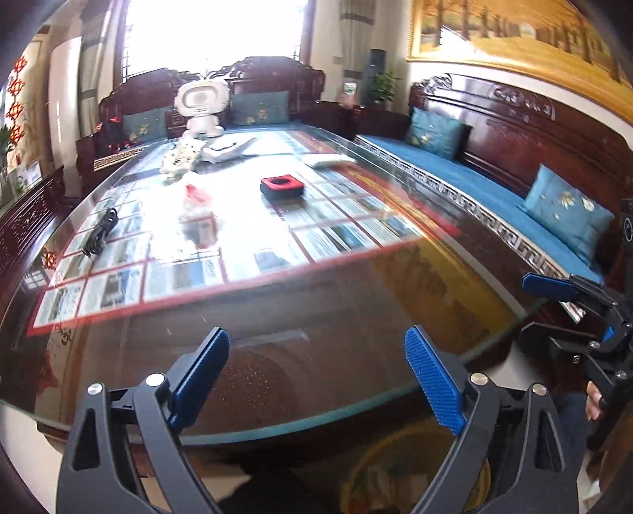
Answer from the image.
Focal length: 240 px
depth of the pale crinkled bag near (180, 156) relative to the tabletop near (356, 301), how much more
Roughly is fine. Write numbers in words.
Two hundred sixty-one millimetres.

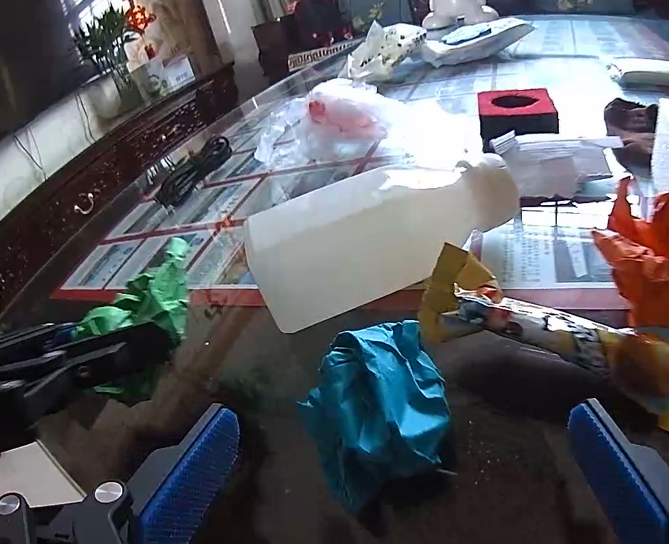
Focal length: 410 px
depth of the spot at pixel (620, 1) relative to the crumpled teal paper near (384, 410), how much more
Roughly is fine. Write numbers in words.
One thousand one hundred fifty-eight millimetres.

